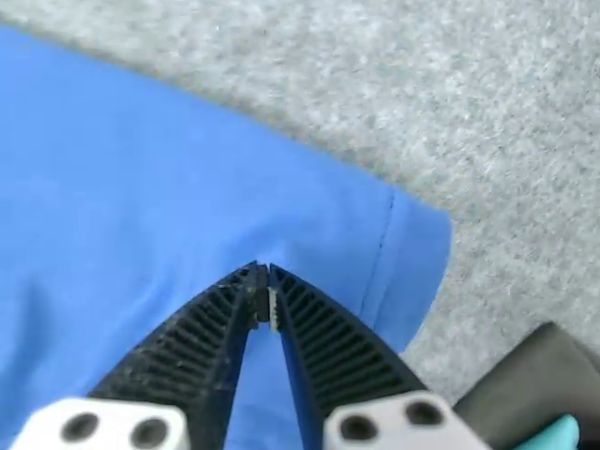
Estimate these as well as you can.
1. Say the depth of the surface at (x=518, y=37). (in centimeters)
14.7 centimetres
2. Tell me how far into the scene the surface at (x=94, y=87) sits, measured from the camera. (in centimeters)
13.7 centimetres
3. Depth to the surface at (x=172, y=145), please. (in centimeters)
14.0 centimetres
4. Estimate depth: the surface at (x=588, y=231). (in centimeters)
16.8 centimetres
5. What distance separates the surface at (x=172, y=145) from the surface at (x=306, y=256) in centimeters?
5.9 centimetres
